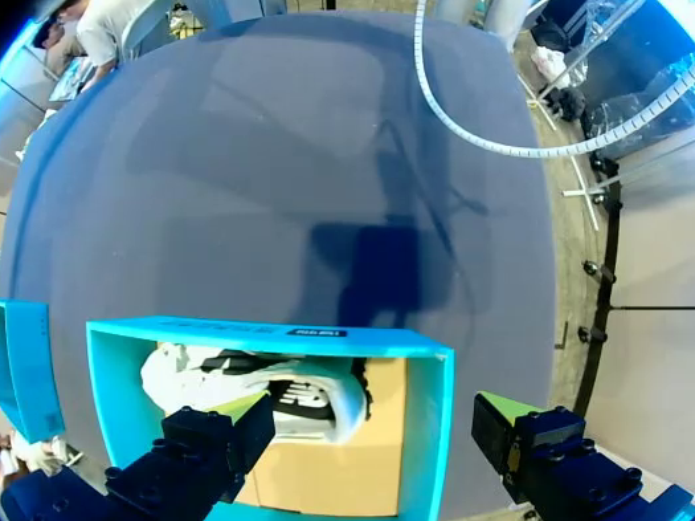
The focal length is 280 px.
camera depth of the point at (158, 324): 0.238 m.
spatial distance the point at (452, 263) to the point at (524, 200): 0.167 m.
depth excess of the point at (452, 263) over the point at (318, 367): 0.089 m.
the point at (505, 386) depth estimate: 0.320 m.
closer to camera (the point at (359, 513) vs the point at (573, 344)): The point at (359, 513).
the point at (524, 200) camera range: 0.361 m.
